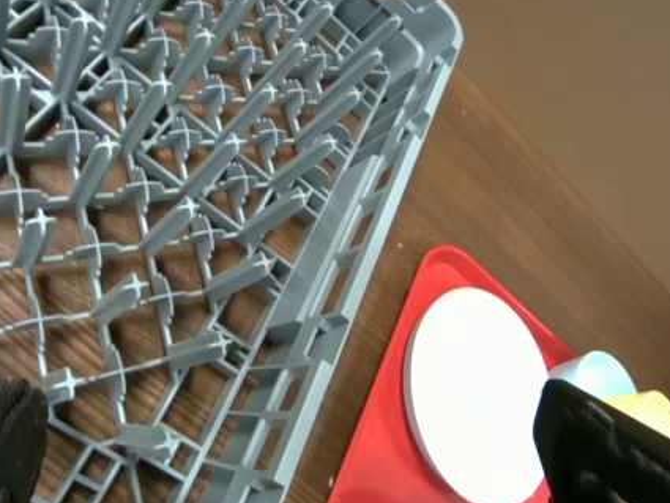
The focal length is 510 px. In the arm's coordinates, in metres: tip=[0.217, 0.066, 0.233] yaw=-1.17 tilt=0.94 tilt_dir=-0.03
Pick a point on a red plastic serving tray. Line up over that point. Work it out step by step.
Red plastic serving tray: at (387, 478)
Going straight down, the gripper lands at: (74, 414)
Offset right in the image ≈ 0.234 m
Offset up in the image ≈ -0.042 m
Image right, in the arm's axes = (cos(yaw), sin(yaw)) = (cos(-1.17), sin(-1.17)) = (0.390, -0.921)
Image up, in the arm's axes = (-sin(yaw), cos(yaw)) = (0.921, 0.390)
Move = offset right × image right + offset up × image up = 0.234 × (0.390, -0.921) + (-0.042) × (0.921, 0.390) = (0.053, -0.232) m
Target = tip + move = (0.217, 0.066) + (0.053, -0.232) = (0.270, -0.166) m
Length of the move = √(0.053² + (-0.232)²) = 0.238 m
Lined up before the move (within 0.02 m)? 0.238 ≥ 0.02, so no
